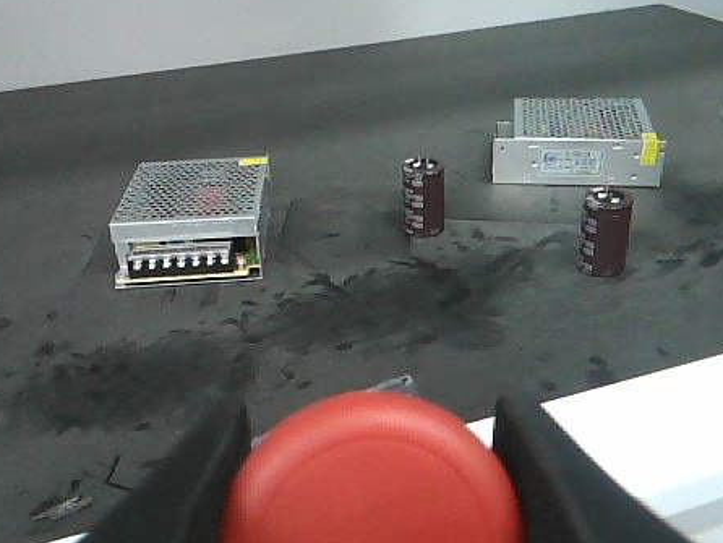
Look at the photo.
### Work out which of the spot at (286,433) and the spot at (697,252) is closer to the camera.
The spot at (286,433).

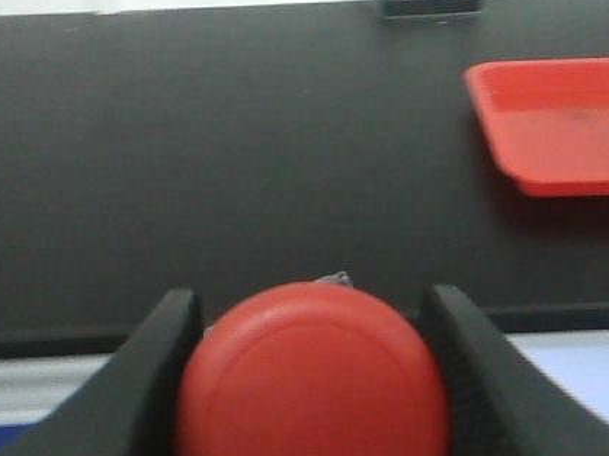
### Work out which of the spot at (458,95) and the spot at (497,19) is closer to the camera.
The spot at (458,95).

